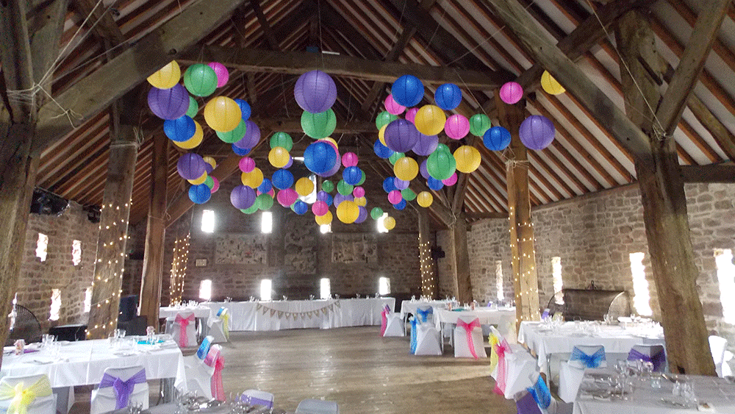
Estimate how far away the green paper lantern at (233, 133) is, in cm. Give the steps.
Edge pixels: (217, 136), (245, 123)
Real size ≈ 39.2 cm
Size in the image = sqrt((245 - 217)^2 + (136 - 123)^2) = 31 px
Focal length ≈ 390 px
Depth = focal length * real size / size in the image = 390 * 39.2 / 31 = 493.2 cm
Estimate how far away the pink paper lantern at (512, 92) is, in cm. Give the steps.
Edge pixels: (499, 92), (523, 92)
Real size ≈ 30.5 cm
Size in the image = 523 - 499 = 24 px
Depth = focal length * real size / size in the image = 390 * 30.5 / 24 = 495.6 cm
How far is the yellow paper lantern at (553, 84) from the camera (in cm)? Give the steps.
Edge pixels: (543, 71), (564, 92)
Real size ≈ 32.9 cm
Size in the image = sqrt((564 - 543)^2 + (92 - 71)^2) = 30 px
Depth = focal length * real size / size in the image = 390 * 32.9 / 30 = 427.7 cm
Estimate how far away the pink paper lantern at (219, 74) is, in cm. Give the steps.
Edge pixels: (213, 61), (222, 86)
Real size ≈ 30.5 cm
Size in the image = sqrt((222 - 213)^2 + (86 - 61)^2) = 27 px
Depth = focal length * real size / size in the image = 390 * 30.5 / 27 = 440.6 cm
